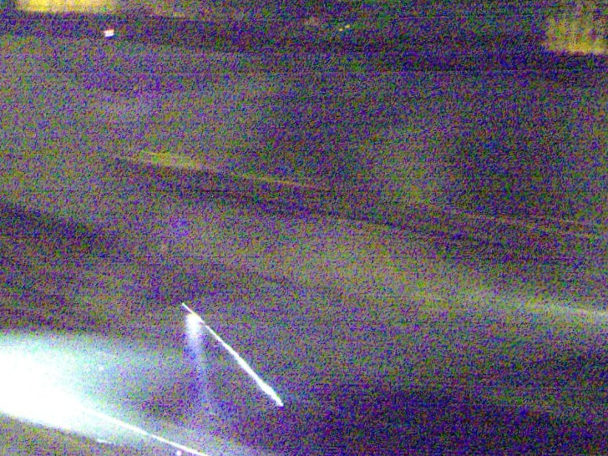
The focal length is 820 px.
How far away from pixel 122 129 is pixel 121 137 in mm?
101

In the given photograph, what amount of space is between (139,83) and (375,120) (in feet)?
9.57

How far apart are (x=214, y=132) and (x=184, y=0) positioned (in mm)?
1613

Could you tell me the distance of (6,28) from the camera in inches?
422

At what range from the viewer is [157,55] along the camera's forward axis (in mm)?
9686

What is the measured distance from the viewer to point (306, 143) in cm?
940

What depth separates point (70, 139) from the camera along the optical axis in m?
10.4

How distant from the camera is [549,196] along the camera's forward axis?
343 inches

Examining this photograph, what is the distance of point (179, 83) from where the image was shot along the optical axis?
9774 mm

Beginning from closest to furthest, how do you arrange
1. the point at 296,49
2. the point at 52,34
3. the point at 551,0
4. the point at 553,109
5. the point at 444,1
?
the point at 551,0
the point at 444,1
the point at 553,109
the point at 296,49
the point at 52,34

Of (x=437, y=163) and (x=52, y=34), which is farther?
(x=52, y=34)

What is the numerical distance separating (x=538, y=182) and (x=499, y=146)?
50 centimetres

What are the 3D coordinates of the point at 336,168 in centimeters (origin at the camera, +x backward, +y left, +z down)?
(-928, -32, -63)

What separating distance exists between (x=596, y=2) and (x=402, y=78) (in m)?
4.19

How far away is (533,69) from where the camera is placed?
8.60 m

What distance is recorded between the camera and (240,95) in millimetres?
9646

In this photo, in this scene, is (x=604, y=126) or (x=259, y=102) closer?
(x=604, y=126)

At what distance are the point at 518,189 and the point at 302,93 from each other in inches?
95.8

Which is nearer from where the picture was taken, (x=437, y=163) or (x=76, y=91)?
(x=437, y=163)

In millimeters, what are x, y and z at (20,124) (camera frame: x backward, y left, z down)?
(-10699, 3836, -1339)

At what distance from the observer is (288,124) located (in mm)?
9484

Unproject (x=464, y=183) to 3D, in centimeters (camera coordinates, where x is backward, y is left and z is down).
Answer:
(-886, -156, -45)

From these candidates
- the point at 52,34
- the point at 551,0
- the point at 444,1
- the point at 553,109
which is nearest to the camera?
the point at 551,0
